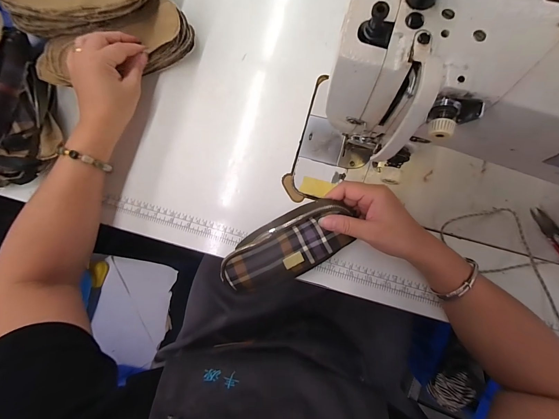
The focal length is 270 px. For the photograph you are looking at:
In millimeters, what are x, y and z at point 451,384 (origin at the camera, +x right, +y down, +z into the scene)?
(404, 411, 632)

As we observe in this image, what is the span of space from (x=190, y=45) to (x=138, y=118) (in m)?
0.129

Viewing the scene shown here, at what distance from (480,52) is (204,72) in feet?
1.175

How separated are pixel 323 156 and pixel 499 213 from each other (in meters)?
0.247

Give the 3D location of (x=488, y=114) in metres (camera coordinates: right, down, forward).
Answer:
(0.138, -0.063, 0.175)

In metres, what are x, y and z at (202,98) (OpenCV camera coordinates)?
(-0.113, -0.165, 0.407)

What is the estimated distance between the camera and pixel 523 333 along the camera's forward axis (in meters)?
0.278

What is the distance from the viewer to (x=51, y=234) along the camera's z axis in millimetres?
316

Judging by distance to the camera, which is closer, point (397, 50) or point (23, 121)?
point (397, 50)

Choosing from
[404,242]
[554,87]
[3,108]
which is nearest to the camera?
[554,87]

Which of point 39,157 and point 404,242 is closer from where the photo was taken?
point 404,242

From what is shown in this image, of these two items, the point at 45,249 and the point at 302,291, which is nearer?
the point at 45,249

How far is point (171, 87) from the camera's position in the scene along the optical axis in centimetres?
40.7

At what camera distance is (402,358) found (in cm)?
51.5

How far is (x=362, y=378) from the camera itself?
433mm

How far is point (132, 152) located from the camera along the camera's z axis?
406 millimetres

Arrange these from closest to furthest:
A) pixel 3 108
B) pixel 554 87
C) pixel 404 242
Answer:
pixel 554 87 < pixel 404 242 < pixel 3 108

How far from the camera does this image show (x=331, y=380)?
13.50 inches

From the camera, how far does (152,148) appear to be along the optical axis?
40.2 centimetres

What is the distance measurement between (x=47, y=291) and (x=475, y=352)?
494 millimetres

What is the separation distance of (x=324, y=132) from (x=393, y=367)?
0.437 metres

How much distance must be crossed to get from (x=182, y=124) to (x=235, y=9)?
20.2cm

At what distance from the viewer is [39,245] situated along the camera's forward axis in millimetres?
308
